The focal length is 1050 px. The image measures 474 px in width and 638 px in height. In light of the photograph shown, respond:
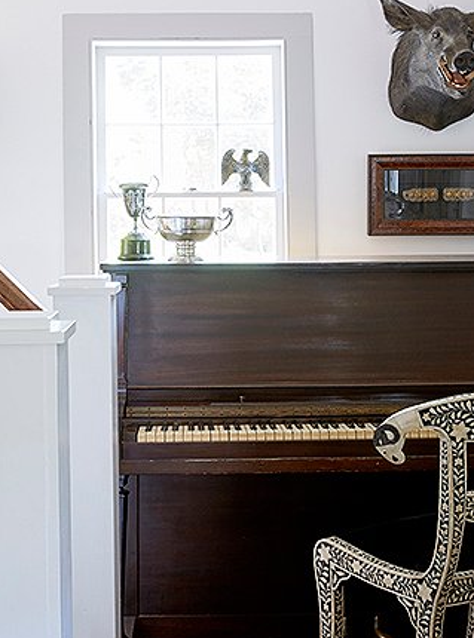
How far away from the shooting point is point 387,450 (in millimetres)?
2546

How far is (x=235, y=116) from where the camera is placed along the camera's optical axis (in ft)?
13.2

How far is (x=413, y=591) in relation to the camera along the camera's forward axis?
8.59 ft

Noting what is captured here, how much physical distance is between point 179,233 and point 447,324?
0.90m

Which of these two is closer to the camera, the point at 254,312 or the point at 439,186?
the point at 254,312

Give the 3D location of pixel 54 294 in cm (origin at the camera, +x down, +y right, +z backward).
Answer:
(-6, -45, -256)

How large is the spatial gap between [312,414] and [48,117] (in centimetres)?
160

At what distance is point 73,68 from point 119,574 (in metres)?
2.00

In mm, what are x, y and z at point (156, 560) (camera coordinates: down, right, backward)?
(755, -252, -3315)

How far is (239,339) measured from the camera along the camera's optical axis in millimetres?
3261

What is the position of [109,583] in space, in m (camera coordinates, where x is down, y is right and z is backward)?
(0.65, -0.32, -2.61)

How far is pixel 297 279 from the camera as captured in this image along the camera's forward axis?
3.27 m

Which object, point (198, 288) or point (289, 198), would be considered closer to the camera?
point (198, 288)

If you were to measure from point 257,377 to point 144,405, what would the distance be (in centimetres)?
36

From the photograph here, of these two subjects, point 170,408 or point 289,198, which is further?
point 289,198

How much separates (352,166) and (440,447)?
1.74m

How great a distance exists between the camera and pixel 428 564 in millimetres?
2841

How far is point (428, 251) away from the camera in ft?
13.1

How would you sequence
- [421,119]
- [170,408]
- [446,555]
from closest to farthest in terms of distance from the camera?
[446,555] < [170,408] < [421,119]

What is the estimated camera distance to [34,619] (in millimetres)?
1702

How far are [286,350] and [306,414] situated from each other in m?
0.23

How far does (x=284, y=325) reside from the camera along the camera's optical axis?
3.26m

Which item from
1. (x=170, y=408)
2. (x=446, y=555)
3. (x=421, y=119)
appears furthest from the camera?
(x=421, y=119)
